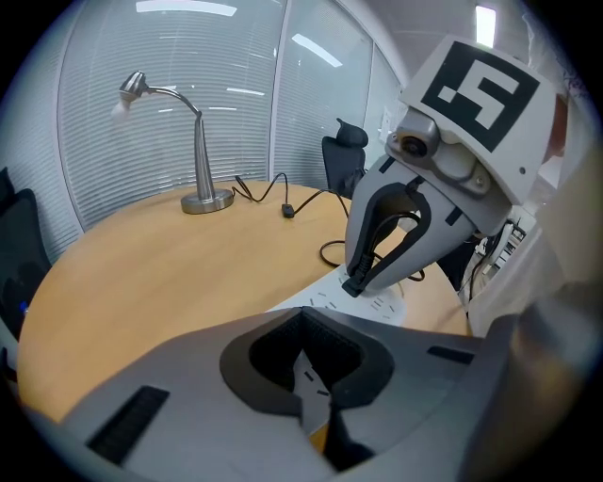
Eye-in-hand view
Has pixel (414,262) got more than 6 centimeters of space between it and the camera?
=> yes
